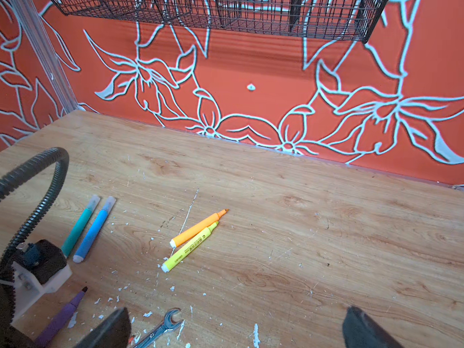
fingers to the grey wrench at [154, 333] how far
In millimeters, please. Answer in a sentence. Distance from the claw tips to the grey wrench at [154, 333] is estimated at 266 mm.
